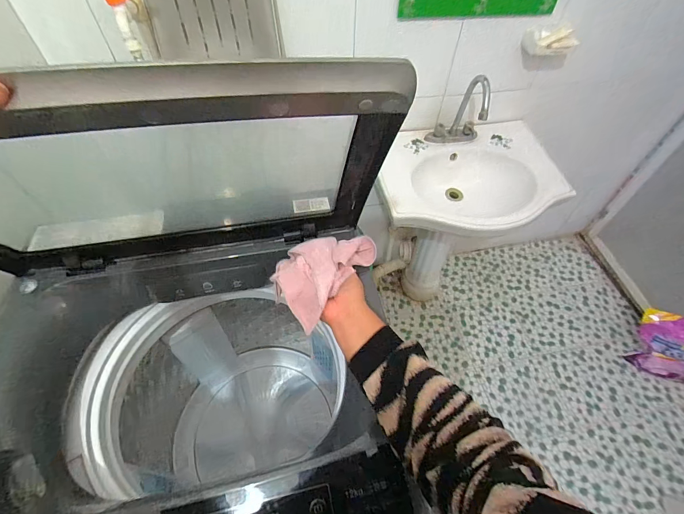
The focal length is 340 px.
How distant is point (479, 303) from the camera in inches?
64.45

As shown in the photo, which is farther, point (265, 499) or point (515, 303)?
point (515, 303)

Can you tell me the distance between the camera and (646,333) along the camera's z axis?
144.1 cm

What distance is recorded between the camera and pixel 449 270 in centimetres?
172.4

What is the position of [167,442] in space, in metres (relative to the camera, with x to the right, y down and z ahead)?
(-0.454, 0.483, 0.878)

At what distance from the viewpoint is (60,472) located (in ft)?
1.497

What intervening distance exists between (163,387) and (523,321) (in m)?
1.484

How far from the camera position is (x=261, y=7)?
76.1 centimetres

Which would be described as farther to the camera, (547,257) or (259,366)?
(547,257)

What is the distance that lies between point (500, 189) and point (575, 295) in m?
0.943

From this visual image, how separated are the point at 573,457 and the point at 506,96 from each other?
1331 mm

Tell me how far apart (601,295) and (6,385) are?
2.153 metres

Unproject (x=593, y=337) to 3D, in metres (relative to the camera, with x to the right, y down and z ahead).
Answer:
(1.152, 0.370, 1.543)

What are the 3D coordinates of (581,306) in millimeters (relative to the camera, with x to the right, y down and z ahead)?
(1169, 243, 1648)

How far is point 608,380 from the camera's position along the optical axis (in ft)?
4.664

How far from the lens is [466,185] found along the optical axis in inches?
46.23

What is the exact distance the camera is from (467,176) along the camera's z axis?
115.5 centimetres

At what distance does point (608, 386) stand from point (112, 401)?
5.699 ft

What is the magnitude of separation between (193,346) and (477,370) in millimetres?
1124

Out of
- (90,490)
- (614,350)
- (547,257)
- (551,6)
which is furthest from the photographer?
(547,257)

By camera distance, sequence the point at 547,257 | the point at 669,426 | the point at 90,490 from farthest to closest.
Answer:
1. the point at 547,257
2. the point at 669,426
3. the point at 90,490

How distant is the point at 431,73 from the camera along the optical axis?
1.040 meters

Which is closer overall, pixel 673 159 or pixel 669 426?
pixel 669 426
